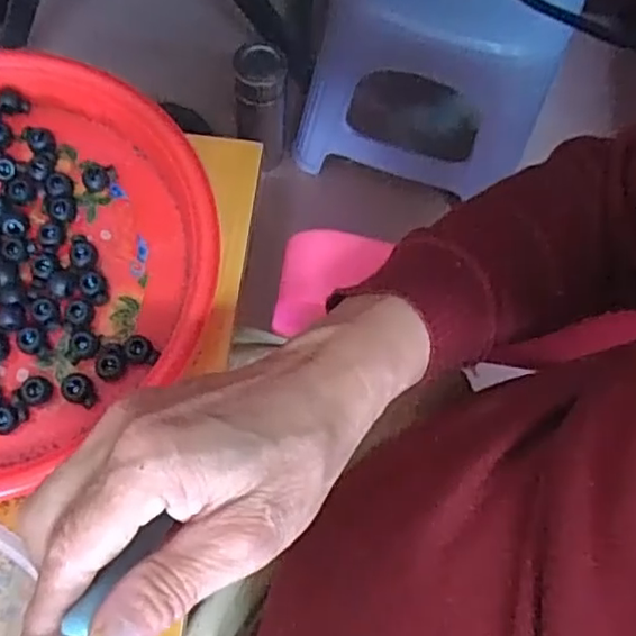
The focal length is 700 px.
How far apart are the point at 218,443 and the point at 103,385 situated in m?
0.157

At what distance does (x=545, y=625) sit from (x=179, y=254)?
26.1 centimetres

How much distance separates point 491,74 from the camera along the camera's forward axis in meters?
0.777

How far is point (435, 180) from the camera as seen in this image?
0.941 meters

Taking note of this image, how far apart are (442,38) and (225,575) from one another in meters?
0.639

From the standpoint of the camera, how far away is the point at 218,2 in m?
1.085

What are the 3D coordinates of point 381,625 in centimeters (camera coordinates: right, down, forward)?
(2.4, 12.1, 28.0)

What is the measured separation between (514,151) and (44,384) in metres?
0.722

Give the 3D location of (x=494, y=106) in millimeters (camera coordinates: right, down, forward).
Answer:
(206, -250, 831)

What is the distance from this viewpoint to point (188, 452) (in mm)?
228

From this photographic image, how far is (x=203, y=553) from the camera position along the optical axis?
9.25 inches

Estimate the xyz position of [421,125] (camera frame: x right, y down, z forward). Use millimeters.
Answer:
(125, -236, 860)

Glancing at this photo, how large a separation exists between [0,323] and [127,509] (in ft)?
0.609

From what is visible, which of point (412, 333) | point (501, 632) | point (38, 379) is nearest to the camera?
point (501, 632)

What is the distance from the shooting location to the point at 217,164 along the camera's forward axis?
1.378 ft

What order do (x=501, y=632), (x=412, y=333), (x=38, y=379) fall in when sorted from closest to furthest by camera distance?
(x=501, y=632)
(x=412, y=333)
(x=38, y=379)

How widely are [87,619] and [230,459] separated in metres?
0.070

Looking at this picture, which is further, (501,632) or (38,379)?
(38,379)

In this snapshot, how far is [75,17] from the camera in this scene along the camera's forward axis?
1.188 m

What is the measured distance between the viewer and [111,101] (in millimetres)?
399

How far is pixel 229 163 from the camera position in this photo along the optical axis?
1.378 ft
